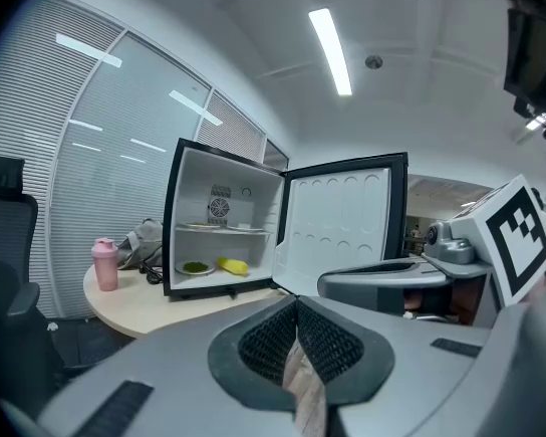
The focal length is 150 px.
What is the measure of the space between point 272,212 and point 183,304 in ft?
1.504

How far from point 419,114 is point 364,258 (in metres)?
2.966

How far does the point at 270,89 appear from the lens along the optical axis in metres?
2.087

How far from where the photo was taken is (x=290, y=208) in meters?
0.542

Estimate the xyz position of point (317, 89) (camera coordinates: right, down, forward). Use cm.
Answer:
(69.9, -221.4, 205.8)

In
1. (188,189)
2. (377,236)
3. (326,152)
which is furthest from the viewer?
(326,152)

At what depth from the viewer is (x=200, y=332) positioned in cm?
6.3

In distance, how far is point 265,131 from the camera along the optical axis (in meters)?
2.201

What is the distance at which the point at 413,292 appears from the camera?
78 millimetres

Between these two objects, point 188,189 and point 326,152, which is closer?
point 188,189

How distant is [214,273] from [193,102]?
1.701 meters

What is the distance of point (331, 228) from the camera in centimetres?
41.2

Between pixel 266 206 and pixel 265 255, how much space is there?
0.215 m

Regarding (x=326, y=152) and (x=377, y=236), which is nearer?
(x=377, y=236)

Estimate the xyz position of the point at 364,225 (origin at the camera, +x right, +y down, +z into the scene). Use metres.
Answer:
(0.227, 0.018, 0.334)

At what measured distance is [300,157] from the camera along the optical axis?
302.1cm

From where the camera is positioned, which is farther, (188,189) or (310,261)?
(188,189)

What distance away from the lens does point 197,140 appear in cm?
145.5

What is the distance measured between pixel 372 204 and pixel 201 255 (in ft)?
2.188

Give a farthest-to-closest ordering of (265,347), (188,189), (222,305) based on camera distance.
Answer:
1. (188,189)
2. (222,305)
3. (265,347)

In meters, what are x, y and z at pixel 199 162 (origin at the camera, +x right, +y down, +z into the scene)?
(-0.264, -0.197, 0.502)

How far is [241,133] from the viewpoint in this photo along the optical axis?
189.8cm

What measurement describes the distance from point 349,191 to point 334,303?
0.356 metres
